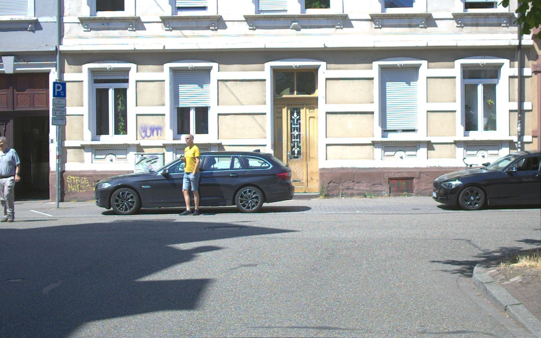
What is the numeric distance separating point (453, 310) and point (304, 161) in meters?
19.0

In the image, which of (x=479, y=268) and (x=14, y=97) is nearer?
(x=479, y=268)

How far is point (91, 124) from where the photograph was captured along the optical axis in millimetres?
27956

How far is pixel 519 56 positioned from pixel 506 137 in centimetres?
231

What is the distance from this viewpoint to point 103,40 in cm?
2786

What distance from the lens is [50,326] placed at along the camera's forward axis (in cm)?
842

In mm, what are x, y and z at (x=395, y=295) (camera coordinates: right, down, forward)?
(1305, 1329, 9923)

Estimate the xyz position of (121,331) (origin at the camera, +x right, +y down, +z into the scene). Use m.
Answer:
(-1.25, 1.40, 8.17)

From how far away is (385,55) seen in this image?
27.7 meters

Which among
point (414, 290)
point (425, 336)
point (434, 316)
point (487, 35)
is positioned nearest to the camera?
point (425, 336)

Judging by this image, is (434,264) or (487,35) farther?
(487,35)

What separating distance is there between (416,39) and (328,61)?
2.60 metres

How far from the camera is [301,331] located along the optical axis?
8204mm

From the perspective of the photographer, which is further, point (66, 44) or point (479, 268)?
point (66, 44)

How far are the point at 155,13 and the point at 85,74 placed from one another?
266 cm

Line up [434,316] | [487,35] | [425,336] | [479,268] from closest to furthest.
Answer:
[425,336] → [434,316] → [479,268] → [487,35]

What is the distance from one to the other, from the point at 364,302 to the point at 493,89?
19.7 metres

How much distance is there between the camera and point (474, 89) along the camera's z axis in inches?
1100

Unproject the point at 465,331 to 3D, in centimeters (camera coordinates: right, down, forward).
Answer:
(165, 138, 809)

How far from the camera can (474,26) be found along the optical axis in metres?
27.6

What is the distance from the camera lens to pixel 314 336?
315 inches

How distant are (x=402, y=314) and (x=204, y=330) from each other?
1951 mm

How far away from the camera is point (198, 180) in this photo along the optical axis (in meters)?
22.7
